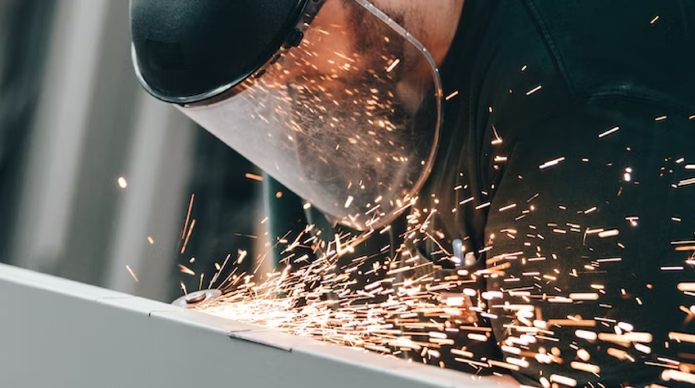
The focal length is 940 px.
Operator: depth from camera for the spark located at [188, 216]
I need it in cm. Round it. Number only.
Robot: 100
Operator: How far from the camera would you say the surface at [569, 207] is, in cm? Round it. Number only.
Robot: 64
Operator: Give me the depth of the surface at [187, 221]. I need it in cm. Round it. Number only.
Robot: 100
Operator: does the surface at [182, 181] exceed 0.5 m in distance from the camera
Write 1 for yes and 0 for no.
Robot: 1
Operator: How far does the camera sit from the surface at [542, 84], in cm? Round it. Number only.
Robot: 66
